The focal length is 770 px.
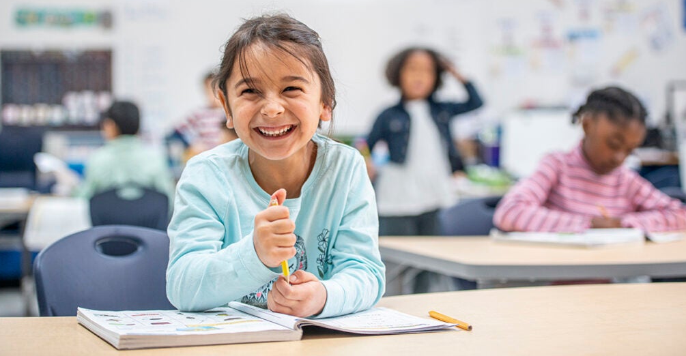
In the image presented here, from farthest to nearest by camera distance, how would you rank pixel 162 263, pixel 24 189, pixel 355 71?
pixel 355 71, pixel 24 189, pixel 162 263

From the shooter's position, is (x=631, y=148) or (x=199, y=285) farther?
(x=631, y=148)

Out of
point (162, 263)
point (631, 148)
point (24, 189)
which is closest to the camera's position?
point (162, 263)

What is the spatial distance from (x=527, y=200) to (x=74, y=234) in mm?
1446

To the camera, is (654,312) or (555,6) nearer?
(654,312)

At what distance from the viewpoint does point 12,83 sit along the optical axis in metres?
6.25

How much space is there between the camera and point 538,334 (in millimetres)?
1025

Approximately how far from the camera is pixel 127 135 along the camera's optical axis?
3.96 metres

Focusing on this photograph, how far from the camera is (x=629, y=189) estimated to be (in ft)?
8.40

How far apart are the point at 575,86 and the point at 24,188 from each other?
4.50 meters

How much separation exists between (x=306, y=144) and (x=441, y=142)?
2452mm

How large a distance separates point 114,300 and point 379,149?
4.24 meters

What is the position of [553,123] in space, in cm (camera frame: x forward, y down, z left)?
(547, -39, -150)

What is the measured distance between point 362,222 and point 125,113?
2913 millimetres

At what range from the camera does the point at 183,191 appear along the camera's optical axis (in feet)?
4.06

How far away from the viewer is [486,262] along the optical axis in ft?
5.62

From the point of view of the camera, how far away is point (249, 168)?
1.32 meters

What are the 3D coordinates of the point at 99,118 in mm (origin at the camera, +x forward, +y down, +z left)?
(6284, -488, 1992)

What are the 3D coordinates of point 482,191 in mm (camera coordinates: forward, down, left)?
(4565, 83, -831)

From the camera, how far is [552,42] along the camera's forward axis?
666cm

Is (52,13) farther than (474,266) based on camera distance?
Yes

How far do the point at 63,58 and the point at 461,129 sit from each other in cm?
333

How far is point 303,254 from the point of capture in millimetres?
1295
